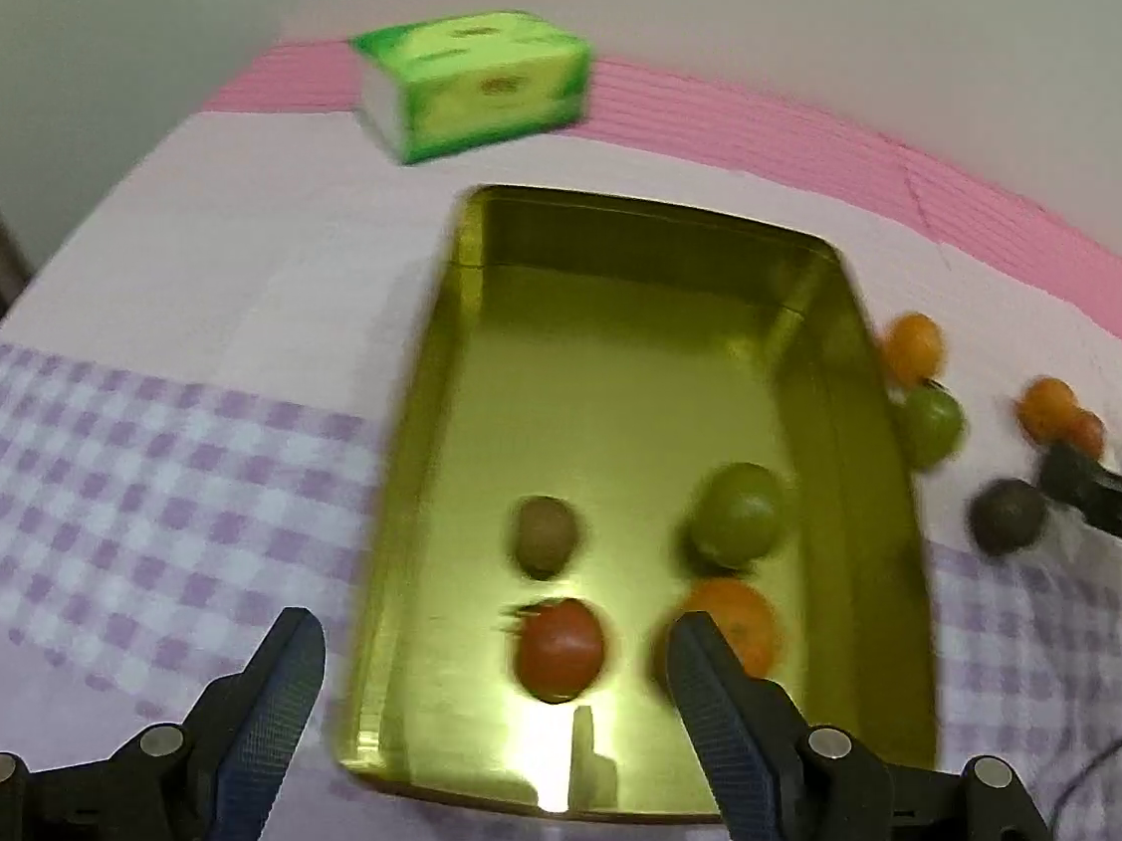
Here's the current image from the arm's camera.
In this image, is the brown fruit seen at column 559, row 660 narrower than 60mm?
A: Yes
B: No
A
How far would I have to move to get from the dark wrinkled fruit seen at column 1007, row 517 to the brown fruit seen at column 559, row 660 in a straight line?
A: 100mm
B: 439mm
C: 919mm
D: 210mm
D
